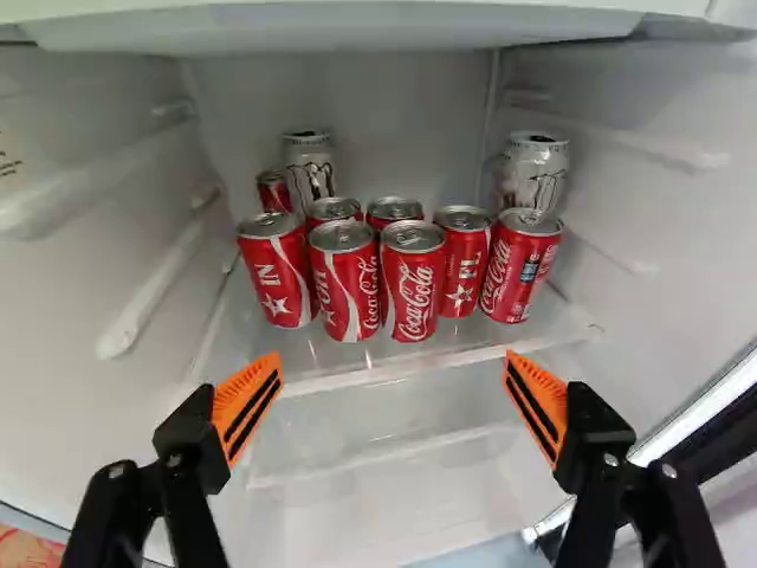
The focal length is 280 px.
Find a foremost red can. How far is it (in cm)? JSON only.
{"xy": [413, 284], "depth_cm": 22.5}
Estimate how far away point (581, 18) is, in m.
0.134
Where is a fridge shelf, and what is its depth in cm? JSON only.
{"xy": [392, 368], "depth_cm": 25.3}
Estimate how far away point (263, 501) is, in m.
0.375
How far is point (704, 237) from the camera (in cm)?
19.1
